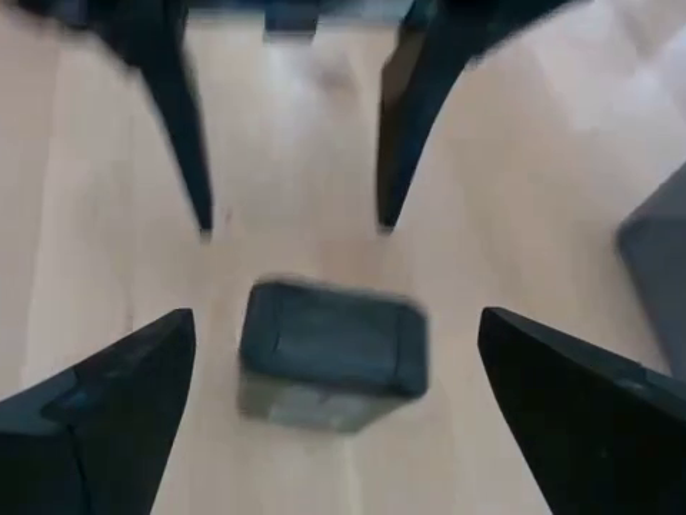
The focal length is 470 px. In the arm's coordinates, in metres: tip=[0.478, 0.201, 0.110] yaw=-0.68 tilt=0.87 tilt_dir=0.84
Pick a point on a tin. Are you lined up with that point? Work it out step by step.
Tin: at (333, 351)
Going straight down, the gripper lands at: (320, 374)
Error right in the picture ≈ 0.004 m
Error up in the picture ≈ 0.006 m
Picture right, in the arm's axes = (cos(yaw), sin(yaw)) = (cos(-0.68), sin(-0.68)) = (0.778, -0.629)
Picture up, in the arm's axes = (-sin(yaw), cos(yaw)) = (0.629, 0.778)
Move = error right · picture right + error up · picture up = 0.004 · (0.778, -0.629) + 0.006 · (0.629, 0.778) = (0.007, 0.002) m
Goal = tip + move = (0.478, 0.201) + (0.007, 0.002) = (0.485, 0.203) m
Length of the move = √(0.007² + 0.002²) = 0.007 m
Lined up (within 0.02 m)? 0.007 < 0.02, so yes
